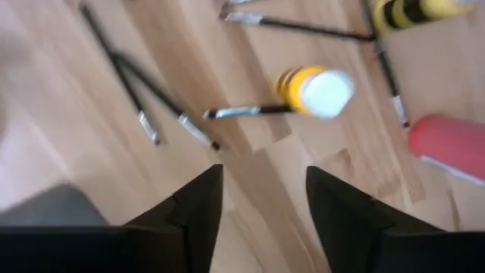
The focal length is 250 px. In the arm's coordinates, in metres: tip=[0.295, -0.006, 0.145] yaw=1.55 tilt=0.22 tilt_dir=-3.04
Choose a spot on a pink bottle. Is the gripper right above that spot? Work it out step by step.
Pink bottle: pixel (449, 142)
Where the gripper would land: (258, 138)
Offset right in the picture ≈ 0.163 m
Offset up in the picture ≈ 0.000 m
Picture right, in the arm's axes = (cos(yaw), sin(yaw)) = (cos(1.55), sin(1.55)) = (0.021, 1.000)
Picture up, in the arm's axes = (-sin(yaw), cos(yaw)) = (-1.000, 0.021)
Move = offset right × picture right + offset up × picture up = 0.163 × (0.021, 1.000) + 0.000 × (-1.000, 0.021) = (0.003, 0.163) m
Goal = tip + move = (0.295, -0.006) + (0.003, 0.163) = (0.298, 0.157) m
Length of the move = √(0.003² + 0.163²) = 0.163 m
Lined up (within 0.02 m)? 0.163 ≥ 0.02, so no
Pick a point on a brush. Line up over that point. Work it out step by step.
Brush: pixel (246, 112)
Where the gripper would land: (258, 138)
Offset right in the picture ≈ -0.012 m
Offset up in the picture ≈ 0.027 m
Picture right, in the arm's axes = (cos(yaw), sin(yaw)) = (cos(1.55), sin(1.55)) = (0.021, 1.000)
Picture up, in the arm's axes = (-sin(yaw), cos(yaw)) = (-1.000, 0.021)
Move = offset right × picture right + offset up × picture up = -0.012 × (0.021, 1.000) + 0.027 × (-1.000, 0.021) = (-0.027, -0.011) m
Goal = tip + move = (0.295, -0.006) + (-0.027, -0.011) = (0.268, -0.017) m
Length of the move = √((-0.027)² + (-0.011)²) = 0.029 m
Lined up before the move (within 0.02 m)? 0.029 ≥ 0.02, so no
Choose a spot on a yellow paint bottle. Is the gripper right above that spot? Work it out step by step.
Yellow paint bottle: pixel (312, 89)
Where the gripper would land: (258, 138)
Offset right in the picture ≈ 0.029 m
Offset up in the picture ≈ 0.043 m
Picture right, in the arm's axes = (cos(yaw), sin(yaw)) = (cos(1.55), sin(1.55)) = (0.021, 1.000)
Picture up, in the arm's axes = (-sin(yaw), cos(yaw)) = (-1.000, 0.021)
Move = offset right × picture right + offset up × picture up = 0.029 × (0.021, 1.000) + 0.043 × (-1.000, 0.021) = (-0.042, 0.030) m
Goal = tip + move = (0.295, -0.006) + (-0.042, 0.030) = (0.253, 0.024) m
Length of the move = √((-0.042)² + 0.030²) = 0.052 m
Lined up (within 0.02 m)? 0.052 ≥ 0.02, so no
